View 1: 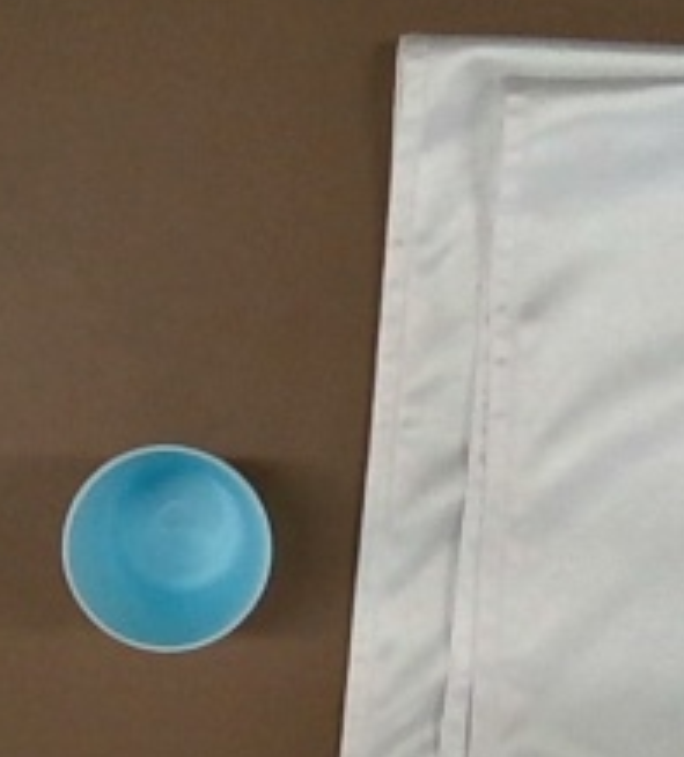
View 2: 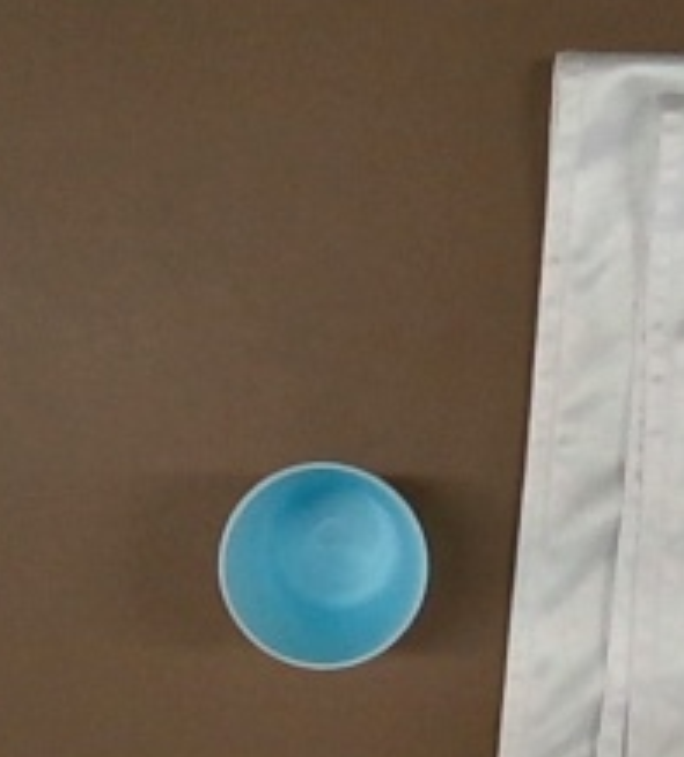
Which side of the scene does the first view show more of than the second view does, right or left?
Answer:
Right
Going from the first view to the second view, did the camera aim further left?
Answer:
Yes
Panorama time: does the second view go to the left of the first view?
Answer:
Yes
